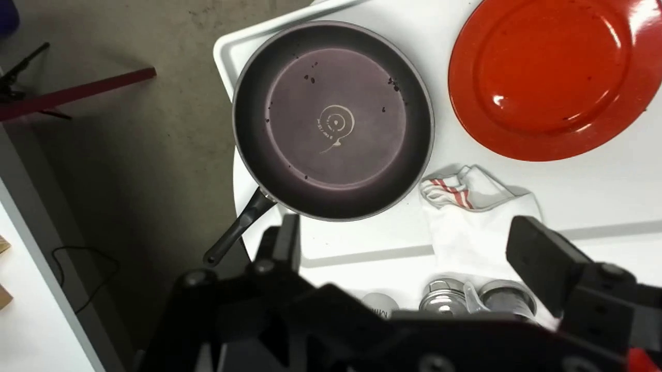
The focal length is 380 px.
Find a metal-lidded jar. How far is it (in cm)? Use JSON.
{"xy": [445, 296], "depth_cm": 71.4}
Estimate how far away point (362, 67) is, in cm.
57.8
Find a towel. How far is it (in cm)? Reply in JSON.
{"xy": [478, 228], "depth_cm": 62.8}
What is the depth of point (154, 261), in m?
1.92
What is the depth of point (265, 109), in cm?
64.2
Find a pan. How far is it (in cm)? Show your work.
Location: (336, 150)
Opposite edges: (234, 136), (422, 171)
Size in pixels = √((422 - 234)² + (171 - 136)²) = 191 px
Physical size ≈ 31.1 cm
Distance = focal length × physical size / size in pixels = 380 × 31.1 / 191 = 61.9 cm
